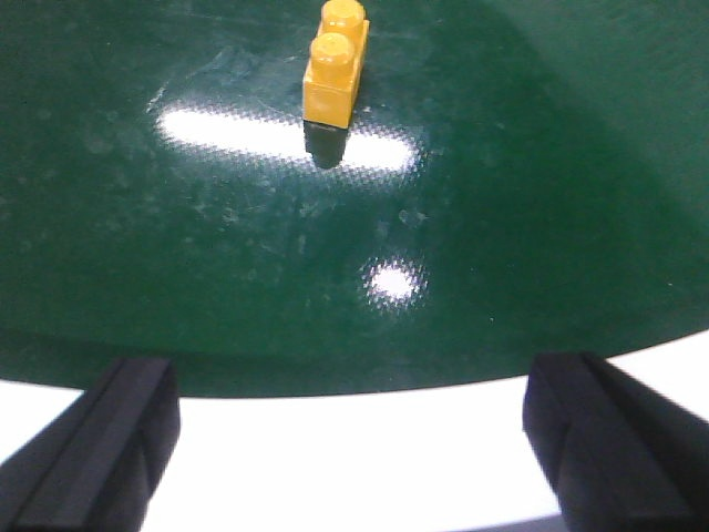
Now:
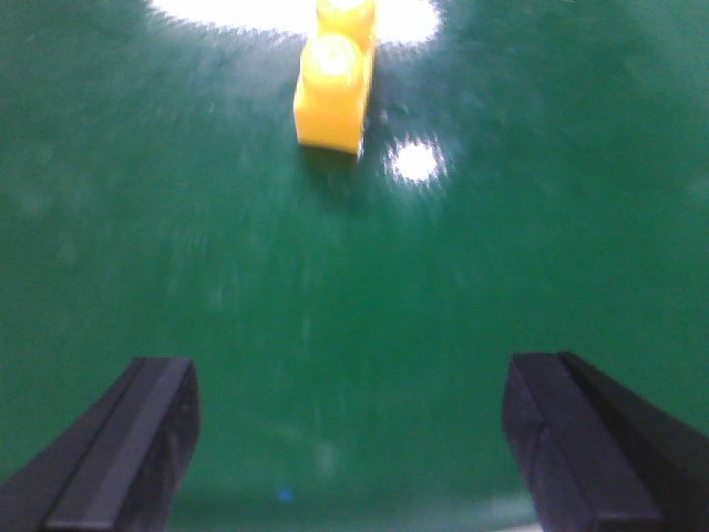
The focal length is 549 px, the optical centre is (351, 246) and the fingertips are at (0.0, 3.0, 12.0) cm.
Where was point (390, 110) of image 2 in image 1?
[372, 105]
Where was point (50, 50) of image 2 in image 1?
[122, 51]
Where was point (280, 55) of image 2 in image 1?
[292, 66]
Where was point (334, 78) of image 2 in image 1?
[334, 57]
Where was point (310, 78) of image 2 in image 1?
[317, 56]
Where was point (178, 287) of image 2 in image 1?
[205, 208]
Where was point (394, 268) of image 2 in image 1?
[372, 207]
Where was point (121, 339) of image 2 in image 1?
[157, 239]
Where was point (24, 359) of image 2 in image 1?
[78, 248]
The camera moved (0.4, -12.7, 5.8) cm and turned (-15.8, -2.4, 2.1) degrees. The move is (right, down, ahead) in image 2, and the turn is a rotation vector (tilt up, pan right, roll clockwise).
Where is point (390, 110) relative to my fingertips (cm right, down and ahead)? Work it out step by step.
In image 1: (372, 105)
Lens distortion: small
Corrected for the turn = (372, 105) rotated by (15.8, 2.4, -2.1) degrees = (390, -75)
Shift in y = -75 - 110 = -185 px
Pixels from centre = -75 - 246 = -321 px
Depth = (focal length · move down - pixels from centre · move ahead) / shift = (549 · (-12.7) - (-321) · 5.8) / (-185) = (-6972.3 - (-1861.8)) / (-185) = -5110.5 / (-185) = 27.6 cm
Right of the camera = (x - centre x) · depth / focal length = (390 - 351) · 27.6 / 549 = 2.0 cm
Down from the camera = (y - centre y) · depth / focal length = (110 - 246) · 27.6 / 549 = -6.8 cm
Offset = (right, down, depth) - fingertips = (2.0, -6.8, 27.6) - (0.0, 3.0, 12.0) = (2.0, -9.8, 15.6) cm
Is that point where the fingertips would close? no
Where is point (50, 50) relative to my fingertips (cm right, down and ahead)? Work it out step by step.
In image 1: (122, 51)
Lens distortion: small
Corrected for the turn = (122, 51) rotated by (15.8, 2.4, -2.1) degrees = (106, -128)
Shift in y = -128 - 50 = -178 px
Pixels from centre = -128 - 246 = -374 px
Depth = (focal length · move down - pixels from centre · move ahead) / shift = (549 · (-12.7) - (-374) · 5.8) / (-178) = (-6972.3 - (-2169.2)) / (-178) = -4803.1 / (-178) = 27.0 cm
Right of the camera ≈ -14.6 cm
Down from the camera ≈ -9.5 cm
Offset = (right, down, depth) - fingertips = (-14.6, -9.5, 27.0) - (0.0, 3.0, 12.0) = (-14.6, -12.5, 15.0) cm
Is that point where the fingertips would close? no
